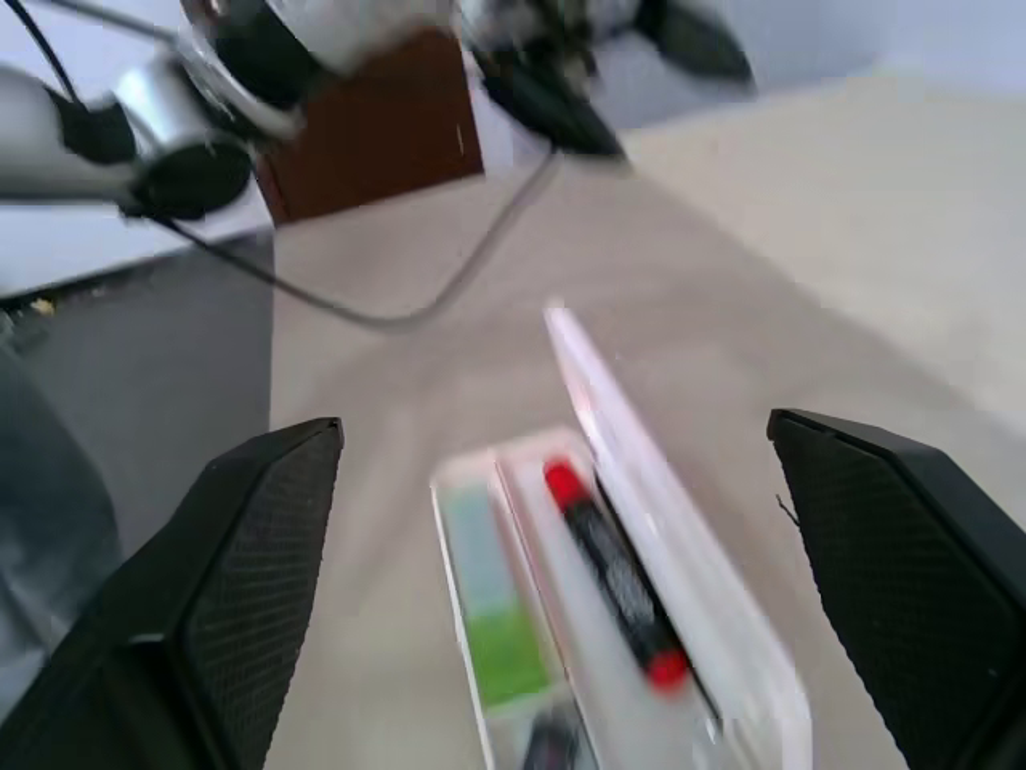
how wide would u say the red marker is
[inches] Answer: 0.8
How far off is the red marker from whoever took this picture, in inches? Answer: 10.2
